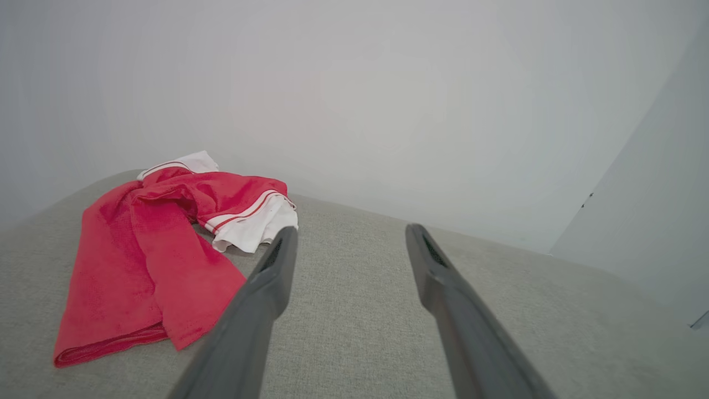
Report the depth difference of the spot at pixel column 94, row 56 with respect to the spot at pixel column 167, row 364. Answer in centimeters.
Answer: 29.2cm.
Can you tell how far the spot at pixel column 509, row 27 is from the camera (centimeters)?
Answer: 51.2cm.
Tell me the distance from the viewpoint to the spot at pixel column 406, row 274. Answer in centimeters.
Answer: 33.8cm.
